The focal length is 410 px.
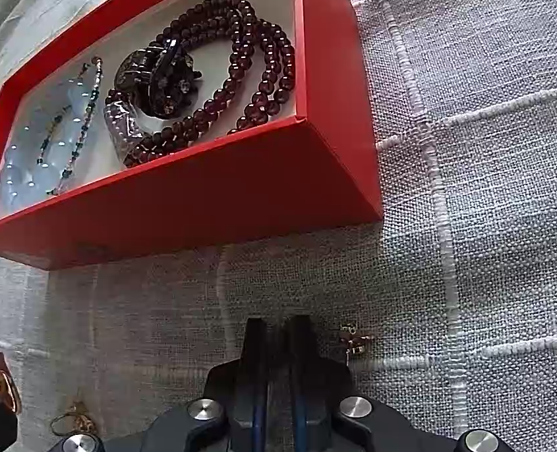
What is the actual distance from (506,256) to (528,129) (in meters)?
0.04

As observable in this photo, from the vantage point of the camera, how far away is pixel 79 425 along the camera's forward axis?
0.15 metres

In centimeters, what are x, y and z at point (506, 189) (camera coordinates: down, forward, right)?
(-1.0, 10.0, 6.3)

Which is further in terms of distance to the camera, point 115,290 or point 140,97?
point 115,290

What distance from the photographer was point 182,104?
0.12 meters

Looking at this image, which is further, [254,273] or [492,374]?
[254,273]

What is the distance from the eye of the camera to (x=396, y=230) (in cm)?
11.2

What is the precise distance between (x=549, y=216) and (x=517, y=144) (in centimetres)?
2.3

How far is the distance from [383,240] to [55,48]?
0.549 ft

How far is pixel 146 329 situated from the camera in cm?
14.5

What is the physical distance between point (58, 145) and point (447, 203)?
0.460 ft

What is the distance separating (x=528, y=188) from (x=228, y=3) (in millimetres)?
106

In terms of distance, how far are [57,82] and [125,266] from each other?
3.78 inches

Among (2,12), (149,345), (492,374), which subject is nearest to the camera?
(492,374)

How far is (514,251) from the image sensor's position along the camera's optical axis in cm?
9.4

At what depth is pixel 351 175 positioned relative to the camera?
0.09 m

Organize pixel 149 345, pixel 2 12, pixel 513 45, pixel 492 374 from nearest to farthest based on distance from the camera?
pixel 492 374, pixel 513 45, pixel 149 345, pixel 2 12

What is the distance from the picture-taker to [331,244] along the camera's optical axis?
0.393 feet

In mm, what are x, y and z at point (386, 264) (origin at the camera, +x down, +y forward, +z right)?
(11, 110, 30)

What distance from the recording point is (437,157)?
0.370ft

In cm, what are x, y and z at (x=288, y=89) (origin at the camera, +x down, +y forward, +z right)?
(-3.5, 10.1, 0.3)

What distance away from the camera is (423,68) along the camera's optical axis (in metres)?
0.12

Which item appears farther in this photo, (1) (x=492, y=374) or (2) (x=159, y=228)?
(2) (x=159, y=228)
